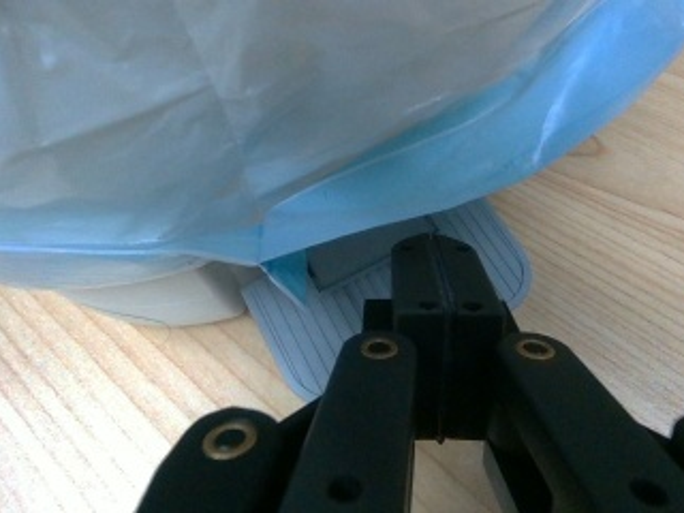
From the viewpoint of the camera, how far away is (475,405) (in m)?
0.077

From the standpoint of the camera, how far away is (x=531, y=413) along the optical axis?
58 millimetres

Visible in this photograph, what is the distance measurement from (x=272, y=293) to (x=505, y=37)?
0.284 ft

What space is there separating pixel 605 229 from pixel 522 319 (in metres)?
0.041

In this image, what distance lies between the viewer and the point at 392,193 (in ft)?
0.265

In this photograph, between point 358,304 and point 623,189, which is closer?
point 358,304

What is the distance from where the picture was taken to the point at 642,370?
112 mm

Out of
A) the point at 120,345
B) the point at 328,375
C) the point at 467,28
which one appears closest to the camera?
the point at 467,28

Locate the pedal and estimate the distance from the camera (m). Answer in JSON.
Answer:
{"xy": [347, 321], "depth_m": 0.111}

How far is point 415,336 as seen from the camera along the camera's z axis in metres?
0.077

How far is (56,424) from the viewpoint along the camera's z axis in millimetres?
121

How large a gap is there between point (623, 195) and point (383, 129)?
106mm

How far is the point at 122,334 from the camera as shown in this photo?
0.132 meters

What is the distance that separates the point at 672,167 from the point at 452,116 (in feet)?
0.358

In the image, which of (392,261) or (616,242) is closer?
(392,261)

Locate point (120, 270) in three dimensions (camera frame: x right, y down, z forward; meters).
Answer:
(-0.036, 0.002, 0.079)

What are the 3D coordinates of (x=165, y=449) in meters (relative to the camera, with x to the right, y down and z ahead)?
(-0.042, 0.046, 0.115)

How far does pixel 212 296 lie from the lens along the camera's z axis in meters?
0.112
